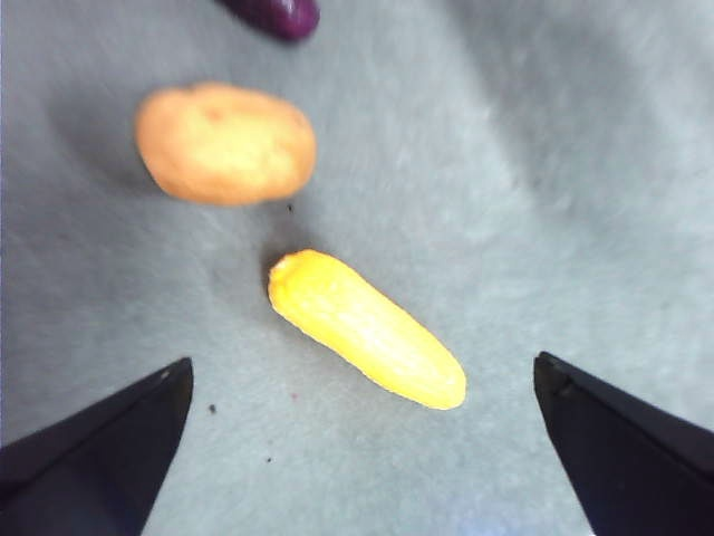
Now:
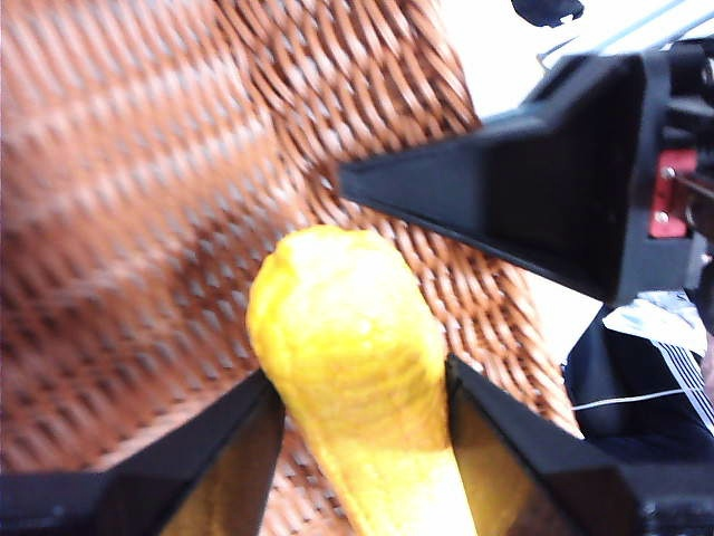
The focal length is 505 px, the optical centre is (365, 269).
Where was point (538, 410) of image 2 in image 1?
on the gripper
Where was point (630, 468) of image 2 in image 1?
on the gripper
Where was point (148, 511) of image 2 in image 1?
on the gripper
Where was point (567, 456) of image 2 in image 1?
on the gripper
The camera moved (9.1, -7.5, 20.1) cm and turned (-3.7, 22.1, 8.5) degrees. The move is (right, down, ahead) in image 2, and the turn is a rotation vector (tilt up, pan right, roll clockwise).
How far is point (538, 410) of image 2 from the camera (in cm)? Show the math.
Match in image 1: it moves with the camera, so can't triangulate
Depth by eye ≈ 11.1 cm
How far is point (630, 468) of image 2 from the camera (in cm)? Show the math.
Match in image 1: it moves with the camera, so can't triangulate
Depth by eye ≈ 7.8 cm
